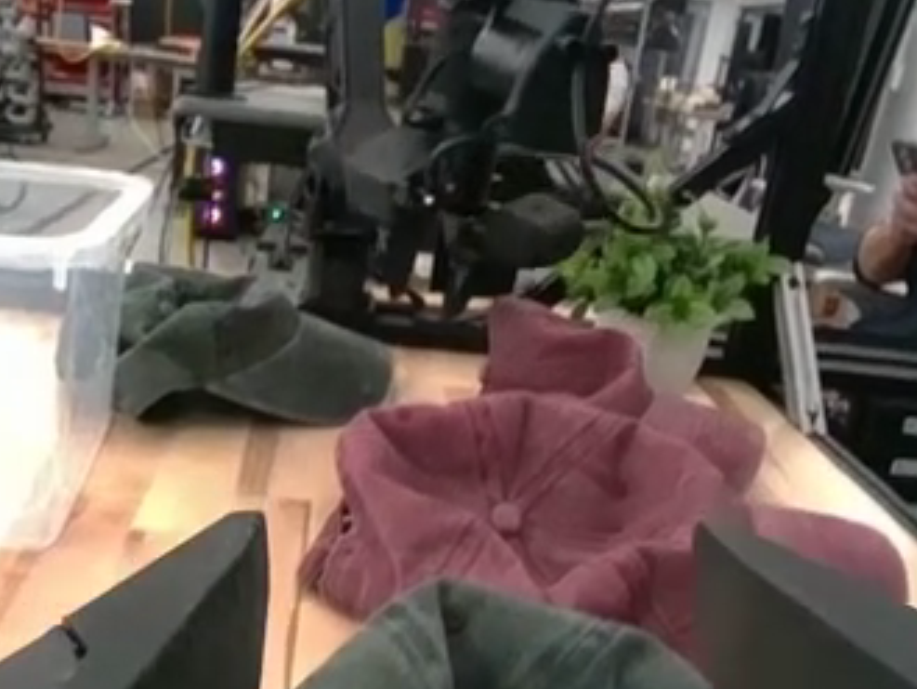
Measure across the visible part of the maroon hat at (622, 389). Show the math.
Real span ≈ 17.8 cm
Edges: (491, 338), (764, 444)
Apparent span = √((764 - 491)² + (444 - 338)²) = 293 px
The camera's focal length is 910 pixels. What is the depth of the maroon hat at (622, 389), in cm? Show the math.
Distance from the camera = focal length × real span / apparent span = 910 × 17.8 / 293 = 55.3 cm
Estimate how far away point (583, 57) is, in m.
0.49
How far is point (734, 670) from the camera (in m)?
0.10
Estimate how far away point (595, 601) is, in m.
0.37
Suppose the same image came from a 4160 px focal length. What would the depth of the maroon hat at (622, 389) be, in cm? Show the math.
Distance from the camera = focal length × real span / apparent span = 4160 × 17.8 / 293 = 252.7 cm
